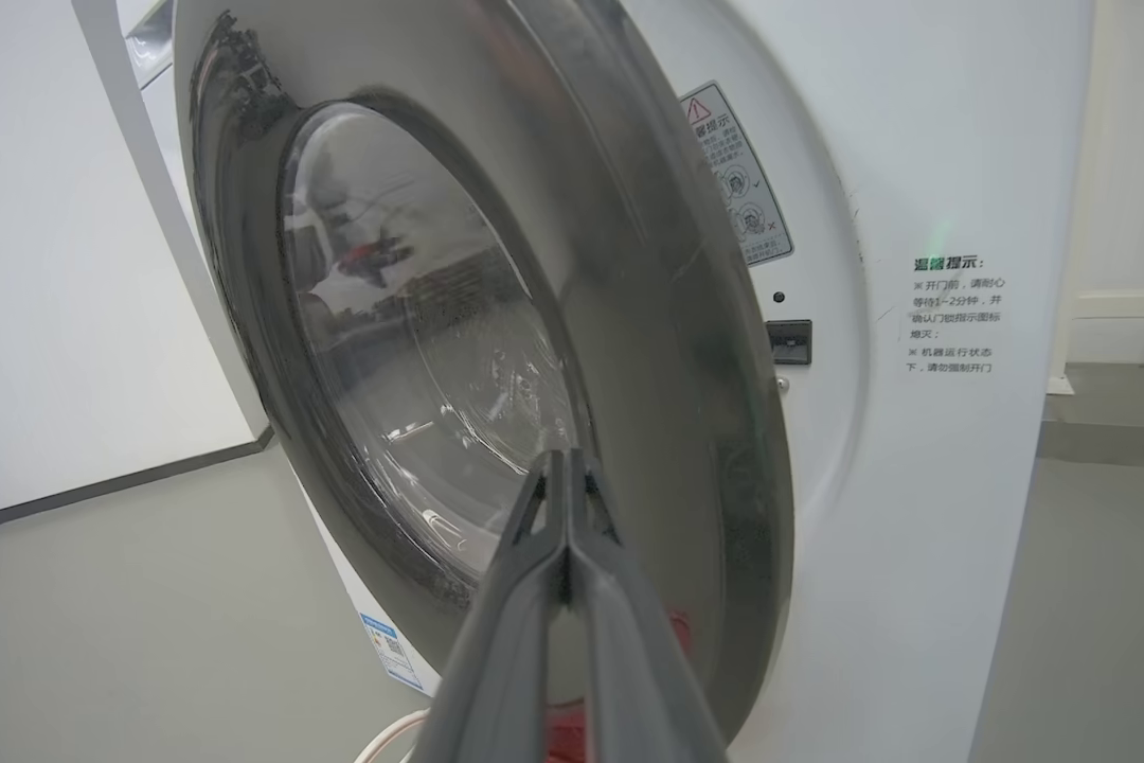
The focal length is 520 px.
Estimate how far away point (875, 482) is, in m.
0.25
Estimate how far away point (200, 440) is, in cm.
189.2
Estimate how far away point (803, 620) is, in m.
0.30
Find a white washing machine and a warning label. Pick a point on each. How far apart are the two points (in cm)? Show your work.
White washing machine: at (931, 478), depth ≈ 23.2 cm
Warning label: at (735, 176), depth ≈ 23.9 cm
Offset across the image ≈ 16.5 cm
Depth offset = 23.9 − 23.2 = 0.7 cm
Straight-line distance = √(offset across the image² + depth offset²) = √(16.5² + 0.7²) = 16.5 cm
